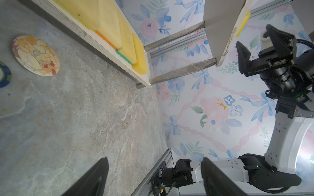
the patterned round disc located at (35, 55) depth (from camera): 16.6 centimeters
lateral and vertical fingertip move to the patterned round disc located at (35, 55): 17.7 centimeters left, 7.1 centimeters up
